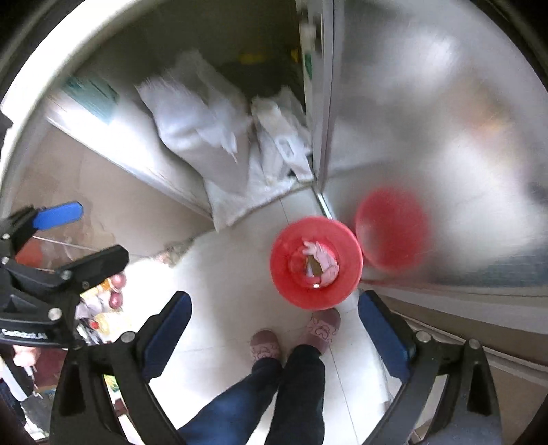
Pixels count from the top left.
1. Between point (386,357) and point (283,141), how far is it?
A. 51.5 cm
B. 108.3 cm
A
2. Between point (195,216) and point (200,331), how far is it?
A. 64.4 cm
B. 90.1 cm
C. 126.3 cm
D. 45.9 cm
D
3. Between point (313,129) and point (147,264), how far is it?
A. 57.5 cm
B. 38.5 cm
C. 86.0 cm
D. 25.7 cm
C
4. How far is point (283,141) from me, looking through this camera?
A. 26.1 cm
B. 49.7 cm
B
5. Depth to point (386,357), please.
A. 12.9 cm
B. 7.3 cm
B
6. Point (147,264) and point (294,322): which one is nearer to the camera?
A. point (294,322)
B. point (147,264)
A
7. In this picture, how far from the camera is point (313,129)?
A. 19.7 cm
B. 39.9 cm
B
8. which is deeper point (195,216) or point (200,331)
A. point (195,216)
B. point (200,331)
B
